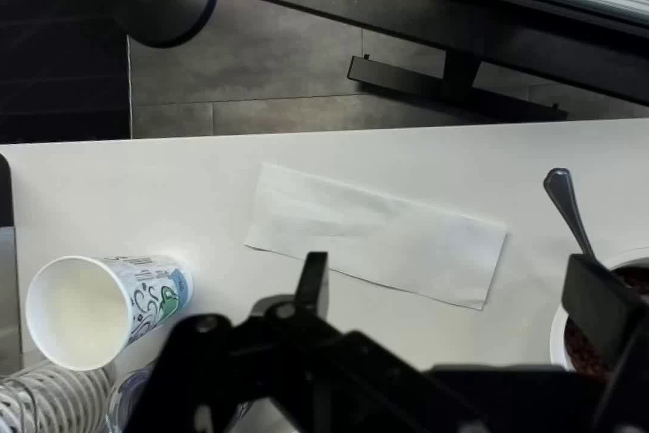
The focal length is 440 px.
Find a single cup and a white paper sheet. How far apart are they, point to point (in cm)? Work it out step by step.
Single cup: at (109, 309), depth ≈ 40.3 cm
White paper sheet: at (383, 236), depth ≈ 40.3 cm
Gap in the image plane ≈ 25.9 cm
Depth gap = 40.3 - 40.3 = 0.0 cm
Total distance = sqrt(gap in the image plane^2 + depth gap^2) = sqrt(25.9^2 + 0.0^2) = 25.9 cm
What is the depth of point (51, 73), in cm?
137.8
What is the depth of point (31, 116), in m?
1.40
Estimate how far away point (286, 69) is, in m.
1.24
